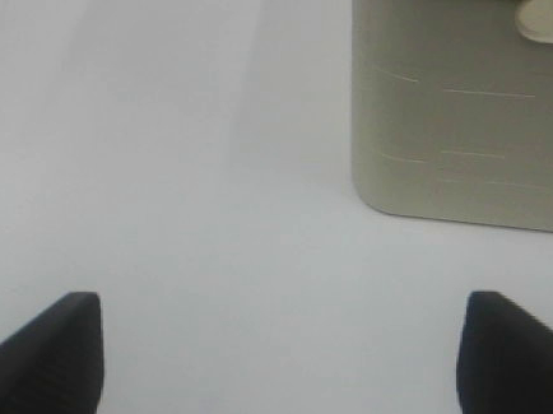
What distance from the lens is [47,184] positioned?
0.439 meters

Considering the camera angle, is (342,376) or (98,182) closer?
(342,376)

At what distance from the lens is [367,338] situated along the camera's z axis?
37.2cm

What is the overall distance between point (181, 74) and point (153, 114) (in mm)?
46

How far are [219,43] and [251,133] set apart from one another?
0.336ft

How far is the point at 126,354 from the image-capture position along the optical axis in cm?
37.0

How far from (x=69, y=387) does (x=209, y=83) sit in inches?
16.14

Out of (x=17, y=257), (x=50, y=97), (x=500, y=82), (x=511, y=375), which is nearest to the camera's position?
(x=511, y=375)

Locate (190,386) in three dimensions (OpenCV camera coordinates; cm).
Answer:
(-4.7, 9.9, 35.9)

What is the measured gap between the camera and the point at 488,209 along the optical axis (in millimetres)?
396

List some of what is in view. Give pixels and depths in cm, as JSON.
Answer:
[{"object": "beige basket", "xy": [497, 105], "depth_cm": 32.1}]

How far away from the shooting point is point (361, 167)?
400mm

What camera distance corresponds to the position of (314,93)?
0.487 metres

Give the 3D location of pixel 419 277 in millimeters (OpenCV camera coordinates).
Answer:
(88, 43, 394)

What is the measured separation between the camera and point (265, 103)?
48.1cm

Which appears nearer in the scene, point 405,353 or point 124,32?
point 405,353

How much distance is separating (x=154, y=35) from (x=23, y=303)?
9.81 inches

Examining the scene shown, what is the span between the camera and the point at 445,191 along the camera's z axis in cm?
38.7
